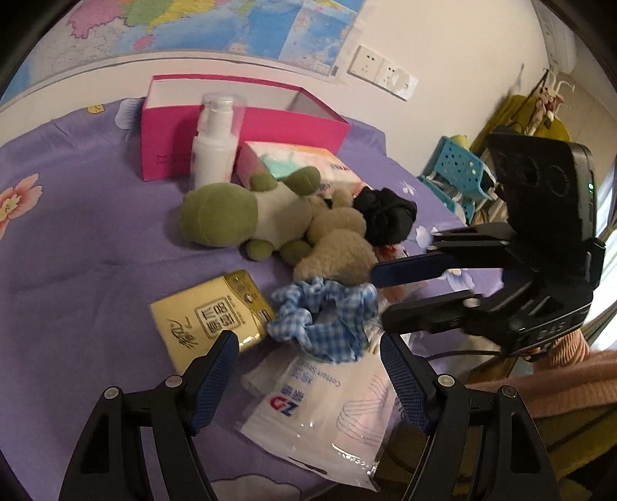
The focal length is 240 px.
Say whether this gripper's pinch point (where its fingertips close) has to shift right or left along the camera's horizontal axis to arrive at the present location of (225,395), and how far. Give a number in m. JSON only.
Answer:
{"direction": "left", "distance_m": 0.053}

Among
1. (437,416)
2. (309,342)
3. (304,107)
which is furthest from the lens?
(304,107)

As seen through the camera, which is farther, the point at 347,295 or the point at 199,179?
the point at 199,179

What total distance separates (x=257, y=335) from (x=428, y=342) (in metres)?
0.17

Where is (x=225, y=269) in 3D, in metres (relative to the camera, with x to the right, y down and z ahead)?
(-0.069, -0.001, 0.188)

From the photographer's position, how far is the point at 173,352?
113 mm

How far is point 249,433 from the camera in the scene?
0.10 m

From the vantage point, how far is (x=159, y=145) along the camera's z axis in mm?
193

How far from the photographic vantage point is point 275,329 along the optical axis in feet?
0.45

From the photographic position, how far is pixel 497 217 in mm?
1036

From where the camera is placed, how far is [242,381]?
139 millimetres

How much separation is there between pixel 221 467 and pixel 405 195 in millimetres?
496

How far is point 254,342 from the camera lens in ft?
0.46

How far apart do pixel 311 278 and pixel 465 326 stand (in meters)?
0.12

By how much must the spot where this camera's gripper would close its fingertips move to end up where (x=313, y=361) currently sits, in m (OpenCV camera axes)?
(0.003, 0.018, 0.001)

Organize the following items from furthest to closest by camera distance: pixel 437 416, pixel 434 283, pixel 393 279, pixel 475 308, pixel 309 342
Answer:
pixel 434 283 > pixel 393 279 > pixel 309 342 > pixel 475 308 > pixel 437 416

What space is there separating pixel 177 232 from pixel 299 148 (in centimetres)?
17.1

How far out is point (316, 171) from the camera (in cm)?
19.5

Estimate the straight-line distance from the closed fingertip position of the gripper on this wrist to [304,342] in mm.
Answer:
6

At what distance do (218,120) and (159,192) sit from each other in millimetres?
108

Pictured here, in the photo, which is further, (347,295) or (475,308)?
(347,295)

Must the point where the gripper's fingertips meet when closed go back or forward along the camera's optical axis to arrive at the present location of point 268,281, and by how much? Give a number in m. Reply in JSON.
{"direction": "forward", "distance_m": 0.066}

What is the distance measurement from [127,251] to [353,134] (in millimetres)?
590

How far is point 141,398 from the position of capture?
0.06 meters

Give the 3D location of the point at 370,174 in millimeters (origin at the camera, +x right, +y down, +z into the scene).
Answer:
(122, -193, 438)

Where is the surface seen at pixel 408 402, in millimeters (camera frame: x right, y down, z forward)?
(39, 51, 77)
